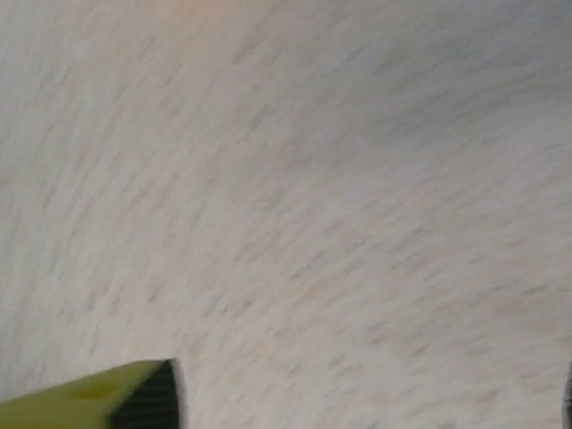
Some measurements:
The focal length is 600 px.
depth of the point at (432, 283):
0.227 m.
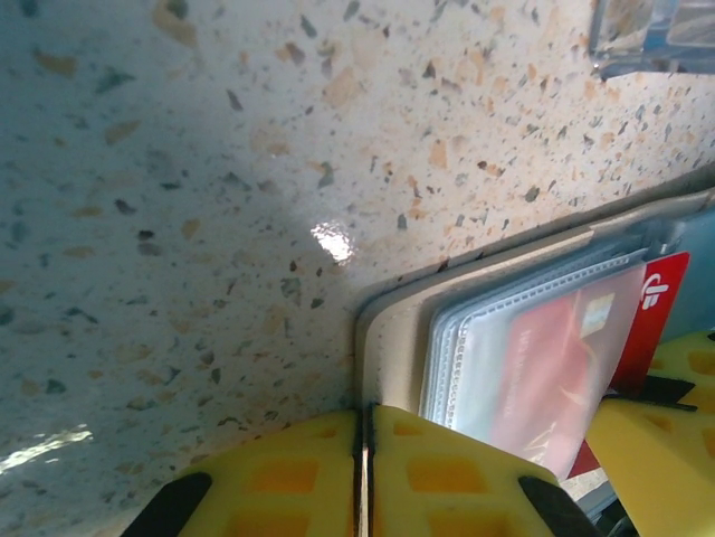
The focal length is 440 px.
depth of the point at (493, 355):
0.089 m.
